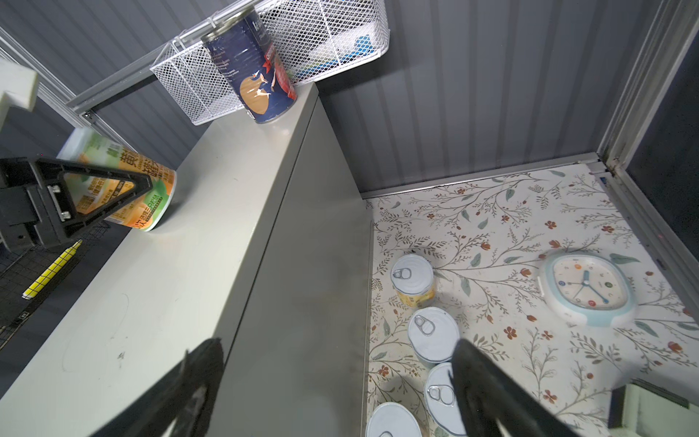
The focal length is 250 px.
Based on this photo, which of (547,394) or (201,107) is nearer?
(547,394)

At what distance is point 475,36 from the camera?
41.8 cm

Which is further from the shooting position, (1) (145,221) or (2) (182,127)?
(2) (182,127)

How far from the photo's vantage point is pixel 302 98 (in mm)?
349

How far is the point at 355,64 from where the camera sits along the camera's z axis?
1.170 feet

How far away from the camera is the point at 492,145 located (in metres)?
0.56

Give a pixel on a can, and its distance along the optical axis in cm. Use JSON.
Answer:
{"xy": [115, 185], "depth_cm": 23.9}

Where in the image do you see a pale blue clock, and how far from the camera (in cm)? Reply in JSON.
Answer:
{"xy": [588, 290], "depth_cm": 35.7}

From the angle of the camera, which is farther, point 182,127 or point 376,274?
point 182,127

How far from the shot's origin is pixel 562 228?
0.45m

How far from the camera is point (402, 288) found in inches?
17.02

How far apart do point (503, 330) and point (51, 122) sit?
1.09 m

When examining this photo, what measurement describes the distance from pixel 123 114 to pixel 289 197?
700mm

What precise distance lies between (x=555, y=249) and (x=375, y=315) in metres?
0.34

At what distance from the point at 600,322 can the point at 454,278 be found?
19.1 centimetres

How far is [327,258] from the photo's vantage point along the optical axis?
0.34 metres

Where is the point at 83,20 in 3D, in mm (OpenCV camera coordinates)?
(-520, -372, 503)

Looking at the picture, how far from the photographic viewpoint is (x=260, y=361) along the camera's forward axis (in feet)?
0.64

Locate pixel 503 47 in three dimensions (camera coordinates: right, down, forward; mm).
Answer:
(289, -268, 423)
